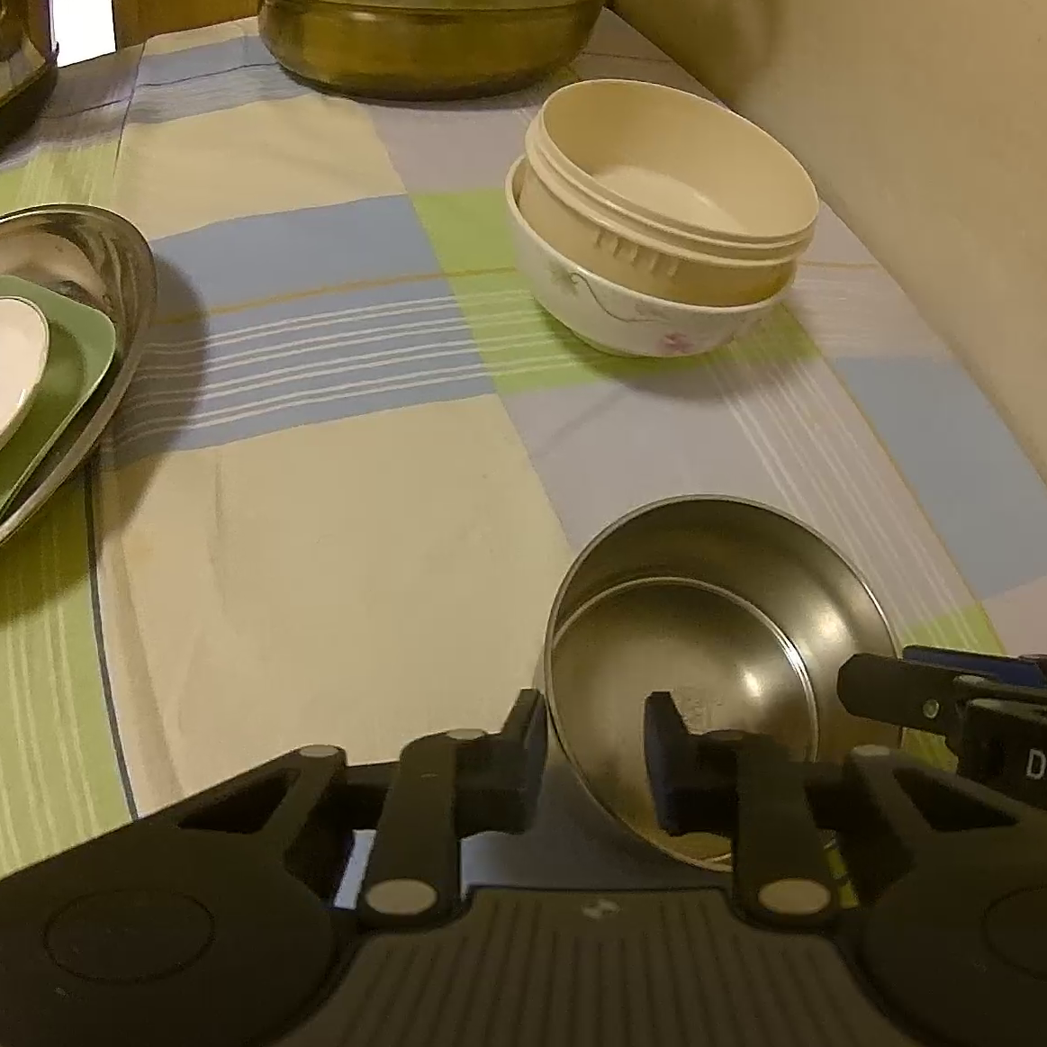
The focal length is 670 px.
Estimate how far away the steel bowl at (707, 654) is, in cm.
20.7
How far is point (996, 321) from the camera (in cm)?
34.9
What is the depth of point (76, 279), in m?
0.218
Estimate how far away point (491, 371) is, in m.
0.270
